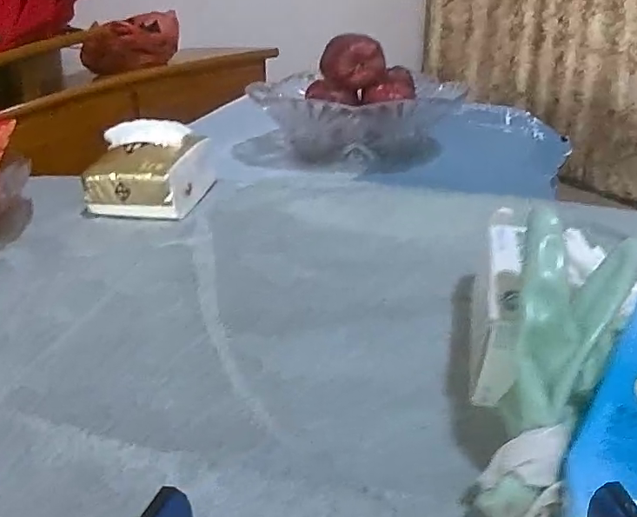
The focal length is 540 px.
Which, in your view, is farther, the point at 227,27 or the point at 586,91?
the point at 586,91

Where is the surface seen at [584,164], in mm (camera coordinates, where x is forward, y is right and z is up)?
(2044, 1107, 433)

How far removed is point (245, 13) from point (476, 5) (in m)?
1.070

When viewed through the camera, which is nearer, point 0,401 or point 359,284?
point 0,401

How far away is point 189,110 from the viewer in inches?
51.45

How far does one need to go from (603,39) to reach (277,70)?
4.246ft

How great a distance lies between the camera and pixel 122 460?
9.21 inches

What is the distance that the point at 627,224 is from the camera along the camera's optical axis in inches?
16.08

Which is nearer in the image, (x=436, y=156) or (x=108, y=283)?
(x=108, y=283)

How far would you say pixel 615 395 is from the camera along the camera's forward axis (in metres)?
0.183

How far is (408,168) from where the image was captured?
613mm

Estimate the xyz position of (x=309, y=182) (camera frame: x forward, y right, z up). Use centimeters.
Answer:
(53.5, -1.0, 7.6)

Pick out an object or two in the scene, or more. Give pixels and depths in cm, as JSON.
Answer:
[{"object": "tube", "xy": [633, 410], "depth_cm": 17.6}]

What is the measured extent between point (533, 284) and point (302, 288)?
185mm

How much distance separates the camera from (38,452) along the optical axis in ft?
0.781

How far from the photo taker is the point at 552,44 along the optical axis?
6.476 ft

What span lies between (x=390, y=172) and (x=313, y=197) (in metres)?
0.138

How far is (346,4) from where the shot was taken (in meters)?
2.043
